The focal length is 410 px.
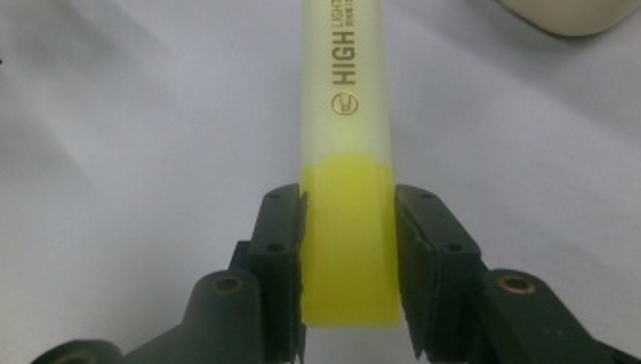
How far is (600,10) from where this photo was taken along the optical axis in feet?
0.527

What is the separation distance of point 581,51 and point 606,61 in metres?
0.010

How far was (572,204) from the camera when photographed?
0.499ft

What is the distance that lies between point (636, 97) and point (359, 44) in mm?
134

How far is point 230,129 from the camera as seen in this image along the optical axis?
0.626 feet

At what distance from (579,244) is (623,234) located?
0.049 feet

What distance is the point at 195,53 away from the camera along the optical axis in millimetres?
215

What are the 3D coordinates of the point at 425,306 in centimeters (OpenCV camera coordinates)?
(1.9, 2.2, 7.2)

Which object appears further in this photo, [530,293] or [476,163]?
[476,163]

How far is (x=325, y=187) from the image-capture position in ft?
0.278

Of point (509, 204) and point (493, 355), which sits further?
point (509, 204)

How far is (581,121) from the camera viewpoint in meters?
0.165

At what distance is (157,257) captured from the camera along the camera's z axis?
170 millimetres

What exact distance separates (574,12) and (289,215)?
152 mm

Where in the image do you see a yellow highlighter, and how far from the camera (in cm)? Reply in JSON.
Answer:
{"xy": [347, 146], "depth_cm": 8.9}

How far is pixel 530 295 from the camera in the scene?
0.214 ft

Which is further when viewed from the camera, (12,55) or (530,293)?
(12,55)

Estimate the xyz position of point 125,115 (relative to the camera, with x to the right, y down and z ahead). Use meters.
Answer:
(-0.098, -0.033, 0.205)
